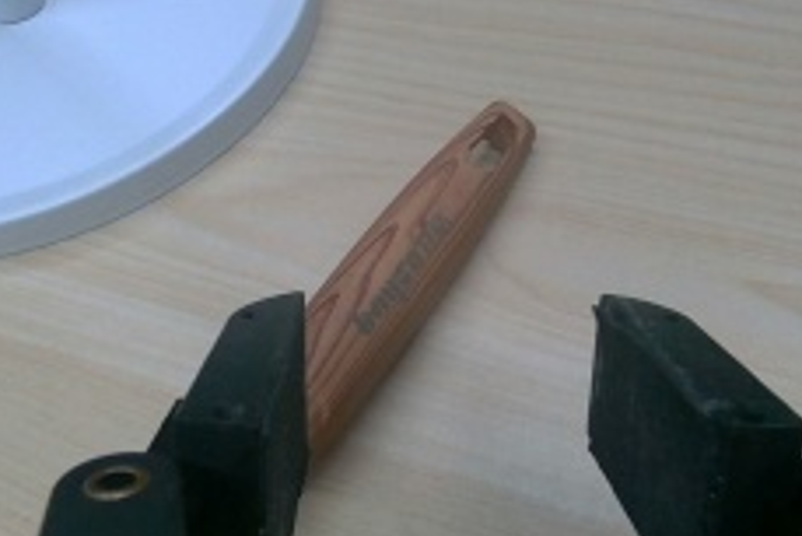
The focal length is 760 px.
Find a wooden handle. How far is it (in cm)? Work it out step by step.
Location: (372, 303)
Edges: (357, 242), (437, 299)
Span in pixels = sqrt((437 - 357)^2 + (299 - 242)^2) = 98 px
Real span: about 2.4 cm
Depth = focal length * real span / span in pixels = 760 * 2.4 / 98 = 18.6 cm
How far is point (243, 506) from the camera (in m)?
0.073
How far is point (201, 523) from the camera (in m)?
0.073
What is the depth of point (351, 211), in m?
0.214
